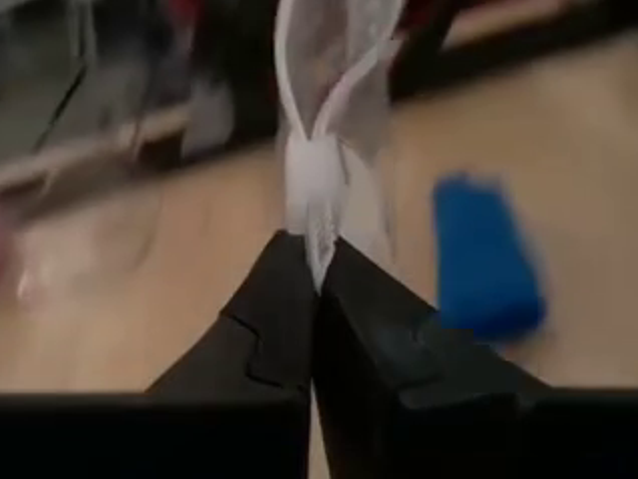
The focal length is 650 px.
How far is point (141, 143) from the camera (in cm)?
67.4
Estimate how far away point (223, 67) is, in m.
0.59
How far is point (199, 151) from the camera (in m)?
0.62
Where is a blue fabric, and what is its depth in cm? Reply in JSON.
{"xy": [492, 303], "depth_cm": 30.5}
